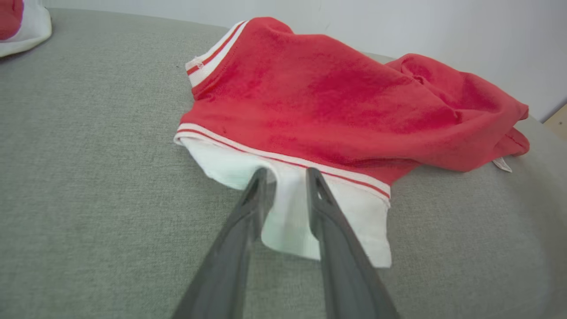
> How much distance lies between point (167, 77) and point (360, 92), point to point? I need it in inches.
7.1 inches
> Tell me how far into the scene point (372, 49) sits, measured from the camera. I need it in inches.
23.9 inches
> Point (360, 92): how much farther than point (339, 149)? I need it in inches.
1.3 inches
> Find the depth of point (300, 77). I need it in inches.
7.2 inches
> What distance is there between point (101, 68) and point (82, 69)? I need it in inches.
0.6 inches
